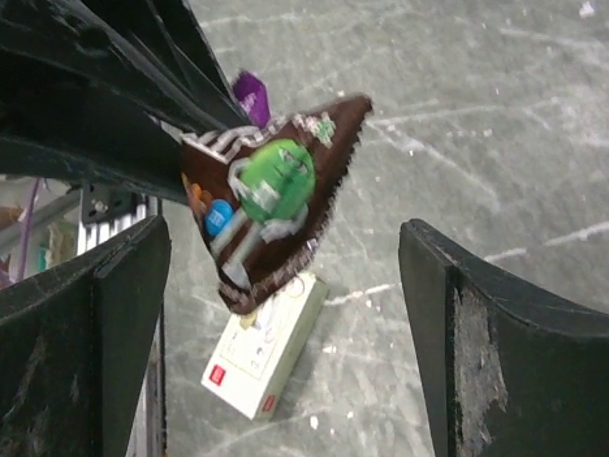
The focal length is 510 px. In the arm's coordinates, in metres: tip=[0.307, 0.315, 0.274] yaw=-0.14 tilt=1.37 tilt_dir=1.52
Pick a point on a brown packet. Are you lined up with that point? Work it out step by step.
Brown packet: pixel (260, 186)
Where the gripper would land, going straight down: (293, 222)
Gap right in the picture ≈ 0.003 m
Gap up in the picture ≈ -0.001 m
Picture right, in the arm's axes = (cos(yaw), sin(yaw)) = (cos(-0.14), sin(-0.14)) = (0.990, -0.140)
Picture up, in the arm's axes = (-sin(yaw), cos(yaw)) = (0.140, 0.990)
Move = gap right × picture right + gap up × picture up = 0.003 × (0.990, -0.140) + (-0.001) × (0.140, 0.990) = (0.003, -0.001) m
Goal = tip + move = (0.307, 0.315) + (0.003, -0.001) = (0.310, 0.314) m
Length of the move = √(0.003² + (-0.001)²) = 0.003 m
Lined up (within 0.02 m)? 0.003 < 0.02, so yes
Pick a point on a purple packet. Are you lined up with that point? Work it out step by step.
Purple packet: pixel (251, 95)
Where the gripper would land, going straight down: (293, 222)
Gap right in the picture ≈ -0.028 m
Gap up in the picture ≈ 0.064 m
Picture right, in the arm's axes = (cos(yaw), sin(yaw)) = (cos(-0.14), sin(-0.14)) = (0.990, -0.140)
Picture up, in the arm's axes = (-sin(yaw), cos(yaw)) = (0.140, 0.990)
Move = gap right × picture right + gap up × picture up = -0.028 × (0.990, -0.140) + 0.064 × (0.140, 0.990) = (-0.019, 0.067) m
Goal = tip + move = (0.307, 0.315) + (-0.019, 0.067) = (0.288, 0.382) m
Length of the move = √((-0.019)² + 0.067²) = 0.070 m
Lined up (within 0.02 m)? 0.070 ≥ 0.02, so no
